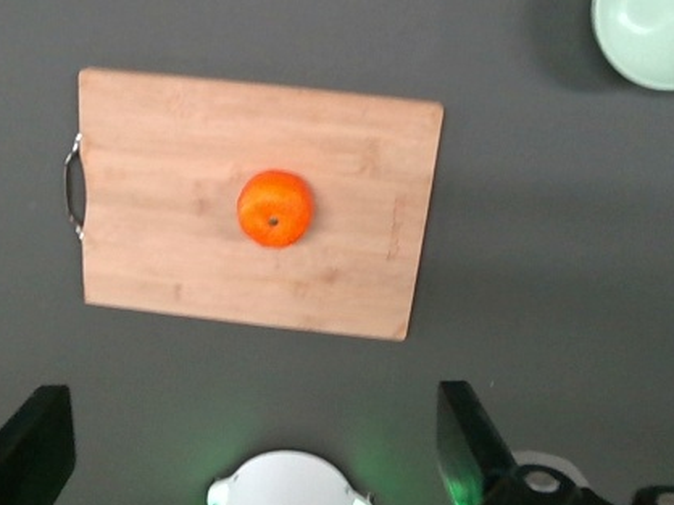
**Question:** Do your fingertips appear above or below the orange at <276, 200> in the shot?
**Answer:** Below.

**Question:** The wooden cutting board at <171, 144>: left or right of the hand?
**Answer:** Left.

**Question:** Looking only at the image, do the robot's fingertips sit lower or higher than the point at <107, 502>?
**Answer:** Higher.

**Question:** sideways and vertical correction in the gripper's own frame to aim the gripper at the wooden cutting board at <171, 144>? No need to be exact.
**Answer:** 11 cm left and 7 cm up.

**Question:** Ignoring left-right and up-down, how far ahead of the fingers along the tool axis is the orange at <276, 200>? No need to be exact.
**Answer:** Approximately 37 cm.

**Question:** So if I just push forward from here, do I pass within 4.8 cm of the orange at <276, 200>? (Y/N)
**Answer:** Y.

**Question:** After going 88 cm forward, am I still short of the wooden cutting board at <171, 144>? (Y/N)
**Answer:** N.

